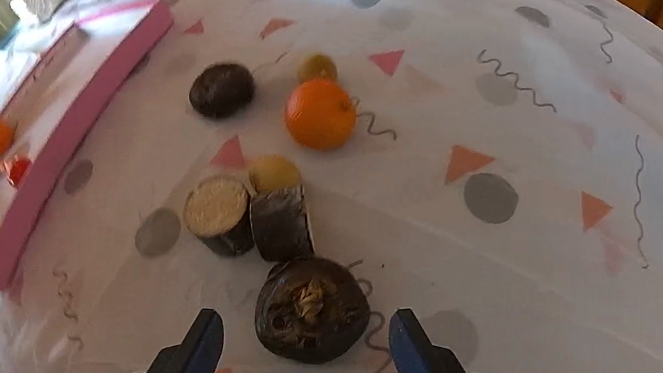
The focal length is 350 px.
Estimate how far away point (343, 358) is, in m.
0.146
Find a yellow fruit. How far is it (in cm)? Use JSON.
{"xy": [270, 173], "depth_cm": 16.9}
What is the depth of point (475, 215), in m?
0.162
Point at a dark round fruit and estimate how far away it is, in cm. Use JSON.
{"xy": [223, 87], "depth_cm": 20.3}
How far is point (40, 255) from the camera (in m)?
0.201
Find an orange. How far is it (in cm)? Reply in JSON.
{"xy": [320, 113], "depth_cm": 17.1}
